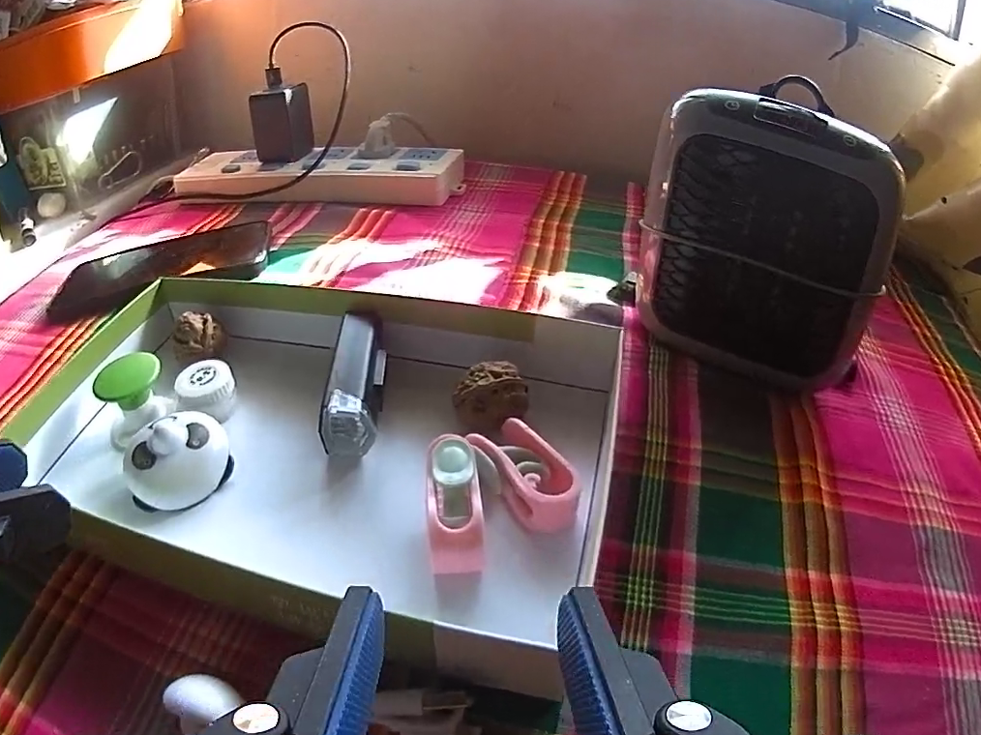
**Question:** Is it untrue that the walnut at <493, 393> is not right of the white cap at <208, 388>?
**Answer:** yes

**Question:** When adding a border on one side to centre the white cap at <208, 388>, which side gets the border, left or right?
**Answer:** left

**Question:** Would a line sliding down from the top of the photo reach the pink clip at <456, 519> before the white cap at <208, 388>?
**Answer:** no

